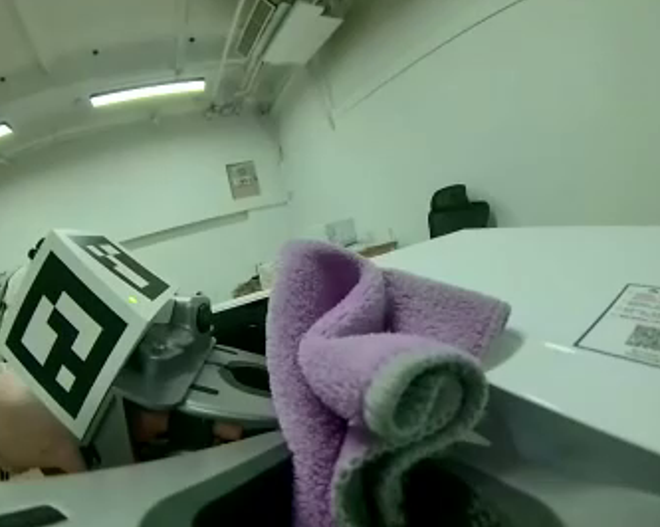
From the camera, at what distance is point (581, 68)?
1.083 m

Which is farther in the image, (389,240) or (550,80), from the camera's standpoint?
(389,240)

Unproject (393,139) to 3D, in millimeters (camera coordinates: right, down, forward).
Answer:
(534, -1086, 2487)

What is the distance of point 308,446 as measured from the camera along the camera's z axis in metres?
0.079

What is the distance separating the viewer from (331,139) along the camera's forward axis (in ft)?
10.874

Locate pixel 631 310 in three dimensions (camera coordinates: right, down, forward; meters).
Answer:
(0.108, 0.015, 0.076)

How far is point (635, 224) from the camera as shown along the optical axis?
1.037 m

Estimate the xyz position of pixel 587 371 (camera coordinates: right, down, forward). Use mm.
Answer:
(68, 28, 59)

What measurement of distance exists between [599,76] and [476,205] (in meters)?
1.038

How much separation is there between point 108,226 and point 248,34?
303.7 cm

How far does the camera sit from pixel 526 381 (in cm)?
6.6

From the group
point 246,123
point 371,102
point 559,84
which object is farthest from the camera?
point 246,123

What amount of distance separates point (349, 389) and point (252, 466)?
3.5 centimetres

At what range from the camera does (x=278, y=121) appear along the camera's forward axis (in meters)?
4.464

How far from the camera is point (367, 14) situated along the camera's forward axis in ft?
7.618

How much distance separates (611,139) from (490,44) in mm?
950

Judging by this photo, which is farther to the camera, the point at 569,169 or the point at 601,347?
the point at 569,169

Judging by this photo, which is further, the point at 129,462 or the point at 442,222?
the point at 442,222

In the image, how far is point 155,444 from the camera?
0.395ft

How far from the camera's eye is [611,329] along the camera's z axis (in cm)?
7.1

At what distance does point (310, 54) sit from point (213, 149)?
80.78 inches

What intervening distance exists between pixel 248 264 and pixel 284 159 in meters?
1.702

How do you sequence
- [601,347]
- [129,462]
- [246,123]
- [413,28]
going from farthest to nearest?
[246,123] → [413,28] → [129,462] → [601,347]
